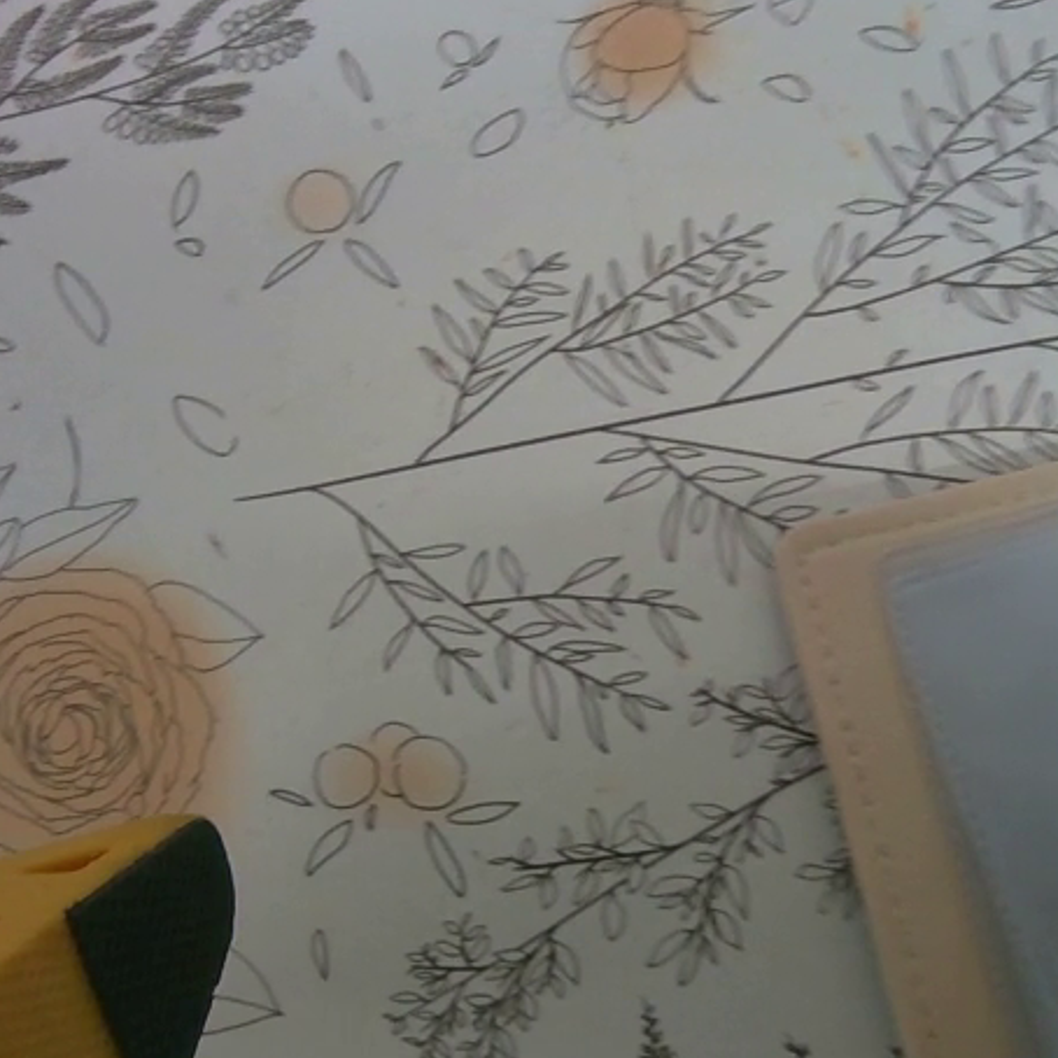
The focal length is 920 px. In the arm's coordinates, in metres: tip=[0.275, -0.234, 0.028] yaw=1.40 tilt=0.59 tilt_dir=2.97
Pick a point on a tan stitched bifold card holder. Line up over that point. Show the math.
Tan stitched bifold card holder: pixel (963, 1026)
Spot straight below the gripper: (669, 820)
Gap right in the image ≈ 0.035 m
Gap up in the image ≈ -0.025 m
Image right, in the arm's axes = (cos(yaw), sin(yaw)) = (cos(1.40), sin(1.40)) = (0.170, 0.985)
Image up, in the arm's axes = (-sin(yaw), cos(yaw)) = (-0.985, 0.170)
Move = gap right * image right + gap up * image up = 0.035 * (0.170, 0.985) + (-0.025) * (-0.985, 0.170) = (0.031, 0.030) m
New position = tip + move = (0.275, -0.234) + (0.031, 0.030) = (0.306, -0.204) m
Length of the move = sqrt(0.031^2 + 0.030^2) = 0.043 m
Lined up already (within 0.02 m)? 0.043 >= 0.02, so no
